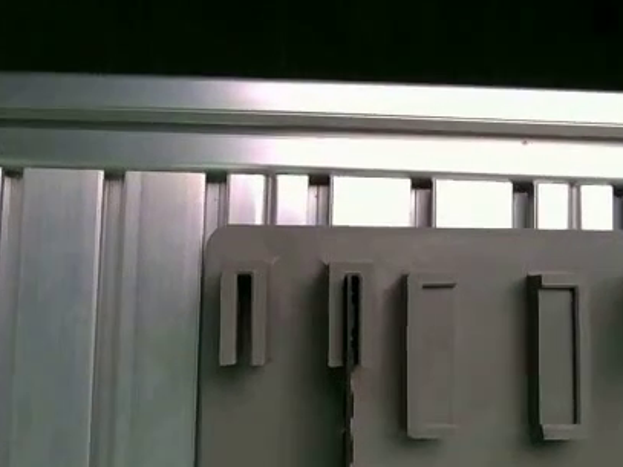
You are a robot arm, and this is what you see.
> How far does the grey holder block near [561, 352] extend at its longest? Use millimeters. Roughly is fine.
Approximately 59 mm.
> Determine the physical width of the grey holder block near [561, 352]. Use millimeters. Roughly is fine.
Approximately 21 mm.
